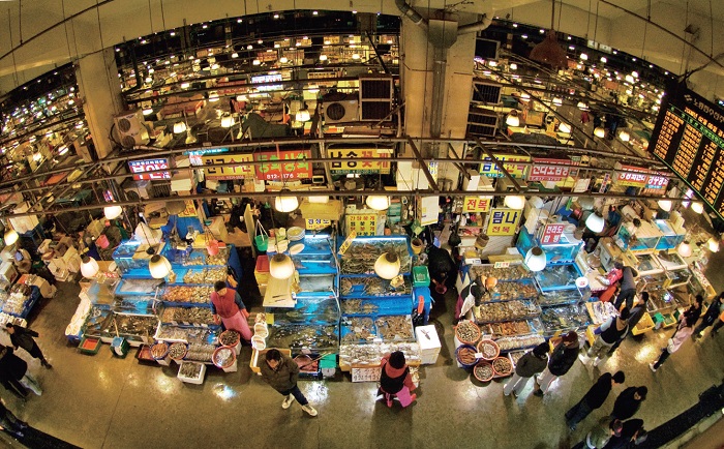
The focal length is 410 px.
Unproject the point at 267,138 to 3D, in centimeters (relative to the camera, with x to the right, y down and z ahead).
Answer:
(-206, -188, 901)

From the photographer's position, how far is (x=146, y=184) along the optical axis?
9766 mm

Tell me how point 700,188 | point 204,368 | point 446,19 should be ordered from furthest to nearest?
point 204,368 > point 446,19 > point 700,188

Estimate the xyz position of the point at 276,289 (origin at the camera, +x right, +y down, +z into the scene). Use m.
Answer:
(-1.81, 1.37, 8.80)

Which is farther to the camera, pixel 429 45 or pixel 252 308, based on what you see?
pixel 252 308

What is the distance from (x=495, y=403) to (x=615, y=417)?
6.80ft

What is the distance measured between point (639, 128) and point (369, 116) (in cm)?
1165

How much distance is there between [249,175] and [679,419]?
31.9 feet

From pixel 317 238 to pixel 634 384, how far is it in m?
7.25

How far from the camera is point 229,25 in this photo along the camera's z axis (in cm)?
2809

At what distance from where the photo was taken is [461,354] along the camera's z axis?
851 centimetres

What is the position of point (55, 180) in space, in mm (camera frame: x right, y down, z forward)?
(-8211, -1177, 11086)

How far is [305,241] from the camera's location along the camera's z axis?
30.8 feet

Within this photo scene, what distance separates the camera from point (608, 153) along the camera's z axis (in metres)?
6.03

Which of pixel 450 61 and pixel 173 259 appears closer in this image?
pixel 450 61

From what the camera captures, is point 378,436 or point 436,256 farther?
point 436,256

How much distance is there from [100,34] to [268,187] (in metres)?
4.88

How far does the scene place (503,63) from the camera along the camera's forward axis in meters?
20.3

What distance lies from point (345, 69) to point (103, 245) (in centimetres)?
1217

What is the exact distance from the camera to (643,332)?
9.32 m

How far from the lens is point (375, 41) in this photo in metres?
19.2

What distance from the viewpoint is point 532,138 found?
974 centimetres

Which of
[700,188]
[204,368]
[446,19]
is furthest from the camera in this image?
[204,368]
